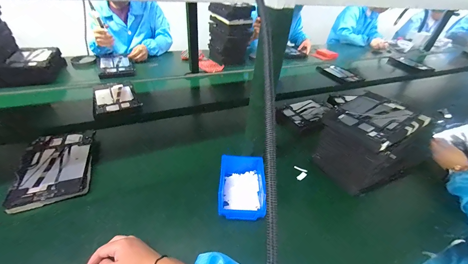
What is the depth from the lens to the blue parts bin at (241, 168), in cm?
52.1
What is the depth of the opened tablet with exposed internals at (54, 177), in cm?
56.8
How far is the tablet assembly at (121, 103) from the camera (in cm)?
86.3
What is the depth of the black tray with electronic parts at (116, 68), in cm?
107.8
